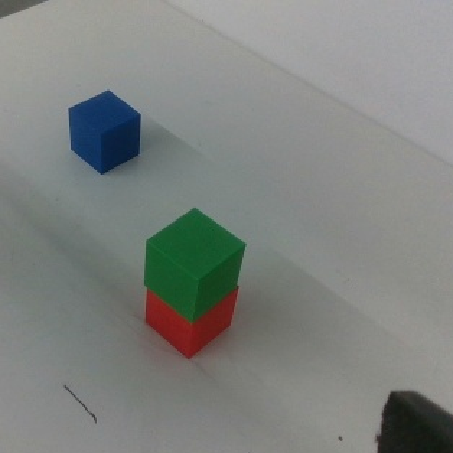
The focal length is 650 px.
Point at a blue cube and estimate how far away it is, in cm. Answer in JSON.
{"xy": [104, 130], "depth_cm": 61.8}
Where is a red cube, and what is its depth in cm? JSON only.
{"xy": [188, 328], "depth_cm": 48.8}
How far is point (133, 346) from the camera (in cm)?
52.3
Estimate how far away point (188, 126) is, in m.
0.710
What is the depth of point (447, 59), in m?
0.647
